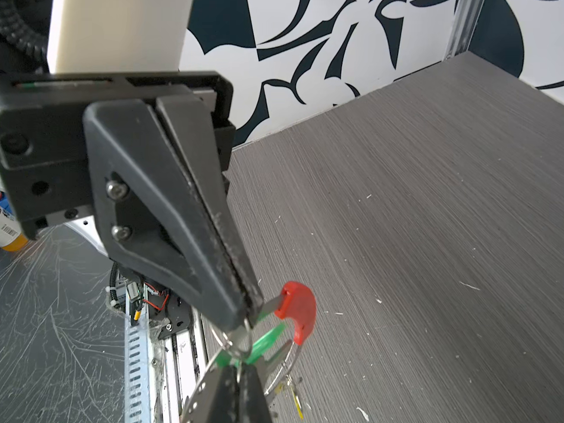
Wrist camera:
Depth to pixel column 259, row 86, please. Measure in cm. Close to 65.7cm.
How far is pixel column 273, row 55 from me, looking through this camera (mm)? The camera is 624mm from pixel column 273, row 55.
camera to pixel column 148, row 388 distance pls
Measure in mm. Approximately 391mm.
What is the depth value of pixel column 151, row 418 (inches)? 14.6in.
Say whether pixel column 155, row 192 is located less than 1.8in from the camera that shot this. no
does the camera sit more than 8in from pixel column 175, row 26 no
